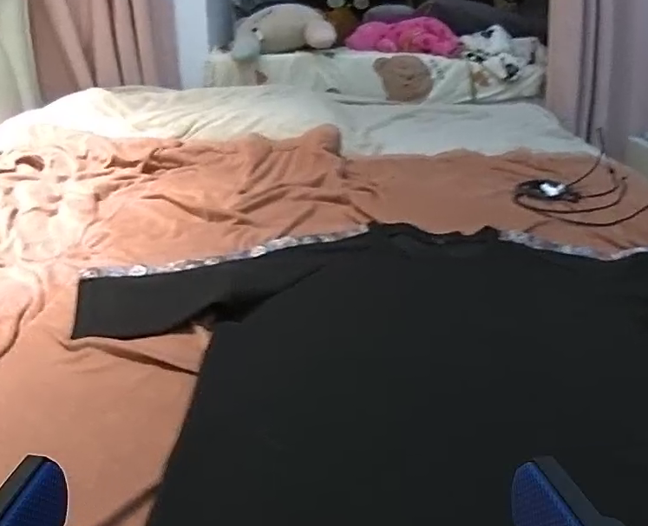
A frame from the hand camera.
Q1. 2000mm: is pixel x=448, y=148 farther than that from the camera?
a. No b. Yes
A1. a

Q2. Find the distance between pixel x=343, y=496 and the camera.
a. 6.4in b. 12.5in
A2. b

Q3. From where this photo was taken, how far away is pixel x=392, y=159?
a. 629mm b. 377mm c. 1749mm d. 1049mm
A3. d

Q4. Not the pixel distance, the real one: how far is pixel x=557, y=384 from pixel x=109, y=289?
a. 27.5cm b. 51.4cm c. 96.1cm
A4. b

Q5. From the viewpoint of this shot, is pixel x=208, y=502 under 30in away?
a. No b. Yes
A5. b

